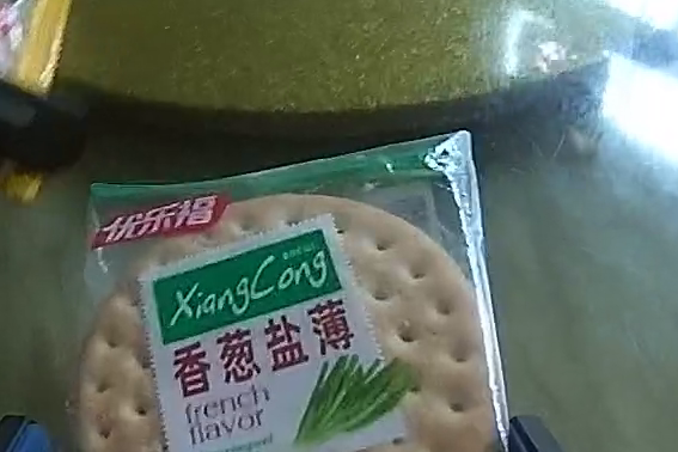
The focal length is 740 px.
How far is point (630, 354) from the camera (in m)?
0.149
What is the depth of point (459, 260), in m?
0.120
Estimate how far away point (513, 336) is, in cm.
15.8
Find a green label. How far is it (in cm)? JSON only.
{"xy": [263, 279], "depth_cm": 11.9}
